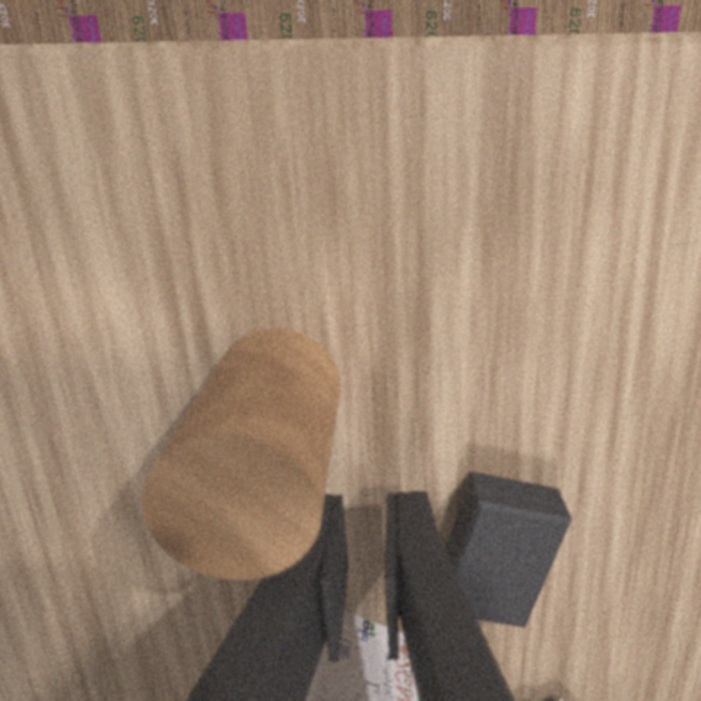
sideways and vertical correction to aim the gripper at the block at (506, 545)?
Answer: 3.2cm to the right, then 0.6cm down
I'd like the distance from the camera to the block at (506, 545).
Answer: approx. 13.9cm
how much further does the gripper need to advance to be level with the point at (371, 636)
Answer: approx. 0.8cm
Do I correct left or right to get aligned with the cylinder at (249, 460)?
Answer: left
If I'm the end effector, what's the offset to the point at (213, 174) from my fingertips?
Answer: 2.9cm to the left, then 7.5cm up, then 1.6cm forward
